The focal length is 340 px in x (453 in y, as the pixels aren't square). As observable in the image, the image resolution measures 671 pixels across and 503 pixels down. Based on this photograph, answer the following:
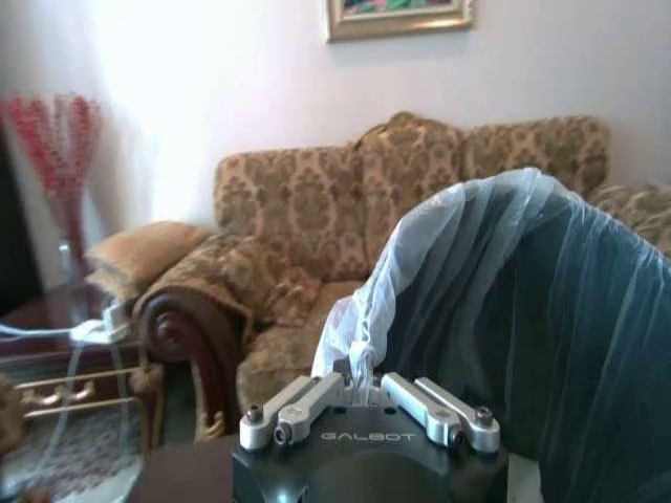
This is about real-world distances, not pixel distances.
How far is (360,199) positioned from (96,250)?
4.126 feet

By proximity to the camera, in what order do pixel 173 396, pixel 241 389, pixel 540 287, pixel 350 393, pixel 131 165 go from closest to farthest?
pixel 350 393, pixel 540 287, pixel 241 389, pixel 173 396, pixel 131 165

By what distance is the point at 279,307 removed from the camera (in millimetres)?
1325

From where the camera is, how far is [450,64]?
76.10 inches

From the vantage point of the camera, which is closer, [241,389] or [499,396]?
[499,396]

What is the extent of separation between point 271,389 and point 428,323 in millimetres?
993

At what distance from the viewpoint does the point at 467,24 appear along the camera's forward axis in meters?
1.881

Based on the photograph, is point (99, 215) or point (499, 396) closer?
point (499, 396)

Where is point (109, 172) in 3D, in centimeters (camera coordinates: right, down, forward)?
(-131.5, -34.9, 194.0)

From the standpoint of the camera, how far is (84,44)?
5.975ft

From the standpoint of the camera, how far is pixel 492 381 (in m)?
0.281

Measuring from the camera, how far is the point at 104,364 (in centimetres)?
126.2

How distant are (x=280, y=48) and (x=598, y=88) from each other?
1.854m

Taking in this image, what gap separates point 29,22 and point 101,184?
2.227 ft

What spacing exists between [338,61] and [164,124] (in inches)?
39.88

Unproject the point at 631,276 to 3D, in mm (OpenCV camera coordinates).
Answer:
(200, 12, 231)

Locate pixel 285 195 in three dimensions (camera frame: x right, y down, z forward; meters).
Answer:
(-0.266, -0.217, 1.689)

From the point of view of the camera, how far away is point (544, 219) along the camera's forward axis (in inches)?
9.94

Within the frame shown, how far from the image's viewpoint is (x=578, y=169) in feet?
5.643

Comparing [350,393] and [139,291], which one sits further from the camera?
[139,291]

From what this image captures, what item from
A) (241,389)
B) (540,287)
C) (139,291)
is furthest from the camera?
(139,291)

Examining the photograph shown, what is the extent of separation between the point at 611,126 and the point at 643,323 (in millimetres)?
2363

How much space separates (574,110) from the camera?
2.002 meters
